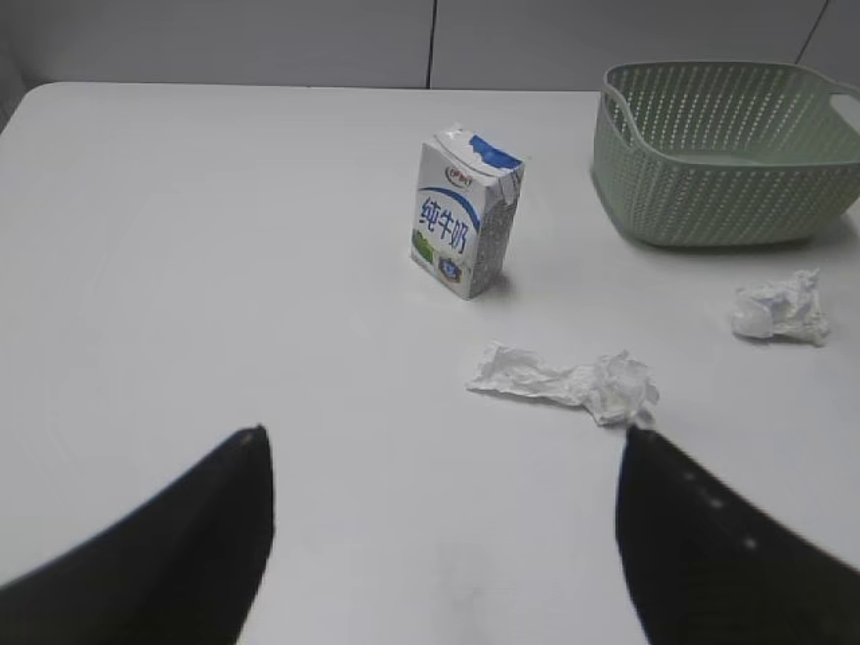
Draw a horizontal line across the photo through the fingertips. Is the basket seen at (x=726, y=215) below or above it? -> above
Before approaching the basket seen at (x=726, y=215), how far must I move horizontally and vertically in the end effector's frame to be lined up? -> 21.0 cm right, 4.3 cm down
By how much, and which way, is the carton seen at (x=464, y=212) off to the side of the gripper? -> 1.6 cm right
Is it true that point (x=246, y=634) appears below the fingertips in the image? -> yes
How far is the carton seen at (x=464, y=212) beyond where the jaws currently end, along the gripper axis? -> 28.4 cm
